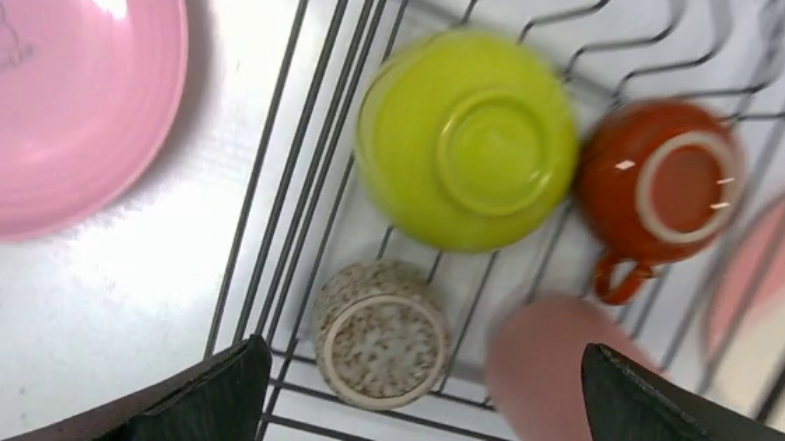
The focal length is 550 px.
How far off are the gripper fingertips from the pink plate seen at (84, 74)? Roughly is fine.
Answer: approximately 23 centimetres
